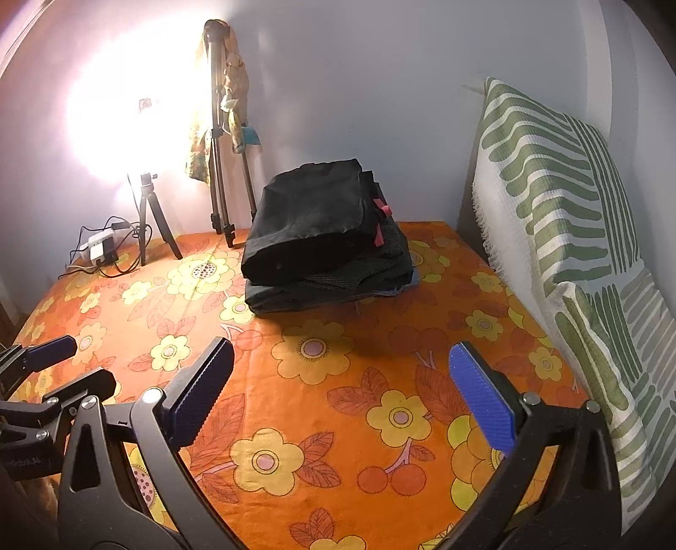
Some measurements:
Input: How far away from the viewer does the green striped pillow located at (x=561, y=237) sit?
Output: 35.0 cm
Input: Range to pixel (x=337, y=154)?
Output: 56.0 cm
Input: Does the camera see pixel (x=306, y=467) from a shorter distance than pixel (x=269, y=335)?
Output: yep
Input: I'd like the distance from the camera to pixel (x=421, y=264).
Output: 50.2 cm
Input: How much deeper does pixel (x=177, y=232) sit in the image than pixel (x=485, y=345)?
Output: 28.7 cm
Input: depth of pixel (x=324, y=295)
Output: 35.4 cm
